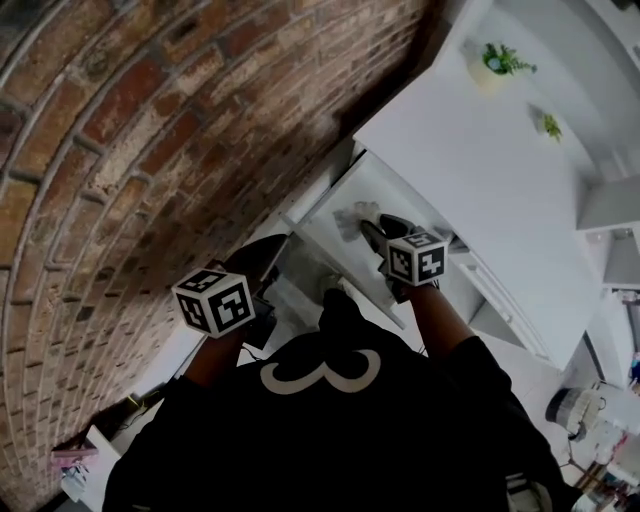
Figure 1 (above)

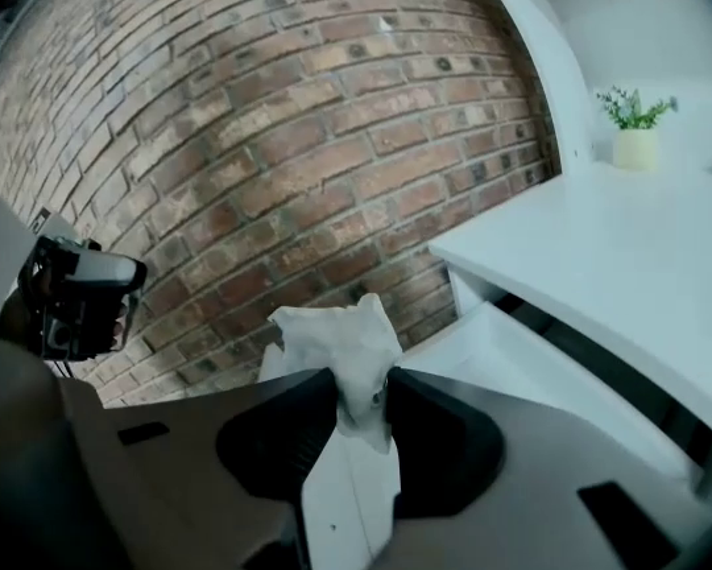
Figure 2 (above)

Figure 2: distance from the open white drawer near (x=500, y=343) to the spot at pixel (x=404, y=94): 0.449 meters
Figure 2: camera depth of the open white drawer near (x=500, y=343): 0.259 meters
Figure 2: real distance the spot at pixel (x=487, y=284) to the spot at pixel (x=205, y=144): 0.502 meters
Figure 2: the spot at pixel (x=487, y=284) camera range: 0.279 meters
